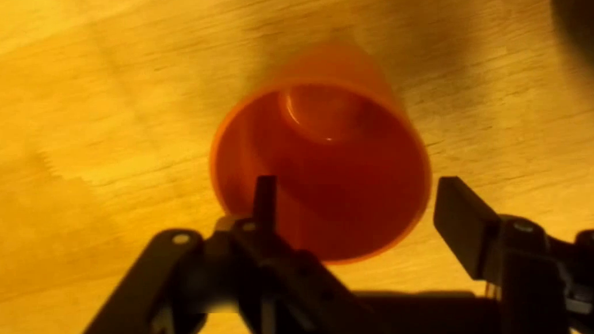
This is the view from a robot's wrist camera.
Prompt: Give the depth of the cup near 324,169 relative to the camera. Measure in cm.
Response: 21.7 cm

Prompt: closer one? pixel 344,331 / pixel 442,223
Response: pixel 344,331

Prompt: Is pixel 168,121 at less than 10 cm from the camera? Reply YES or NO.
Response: NO

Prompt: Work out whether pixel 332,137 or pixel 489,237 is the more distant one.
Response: pixel 332,137

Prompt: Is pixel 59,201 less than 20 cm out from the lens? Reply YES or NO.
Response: NO

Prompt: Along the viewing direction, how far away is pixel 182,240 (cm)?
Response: 11.1 cm

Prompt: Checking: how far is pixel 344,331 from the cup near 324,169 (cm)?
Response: 14.4 cm

